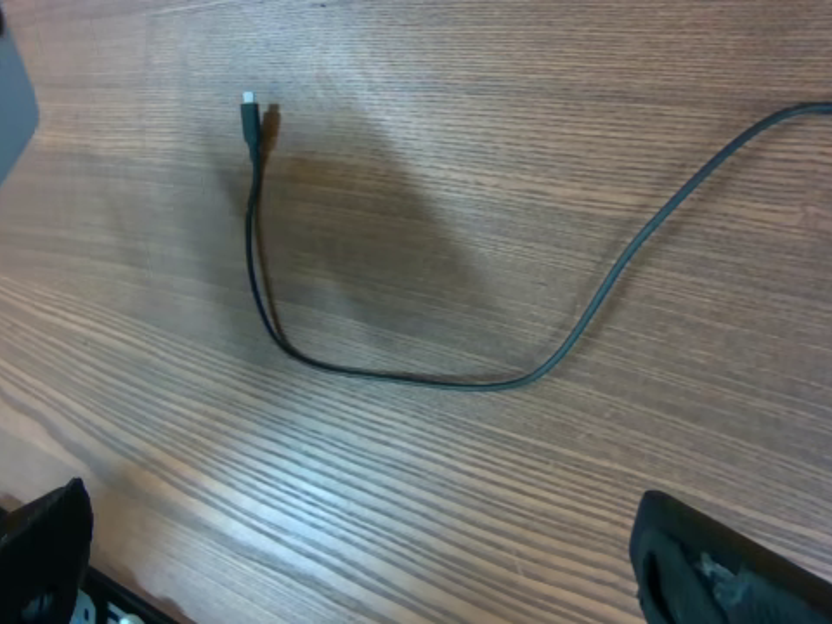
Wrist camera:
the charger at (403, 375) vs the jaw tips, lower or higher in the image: higher
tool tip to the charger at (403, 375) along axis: 20.6 centimeters
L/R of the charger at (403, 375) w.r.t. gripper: right
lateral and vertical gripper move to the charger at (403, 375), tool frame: right 2.2 centimeters, then down 9.6 centimeters
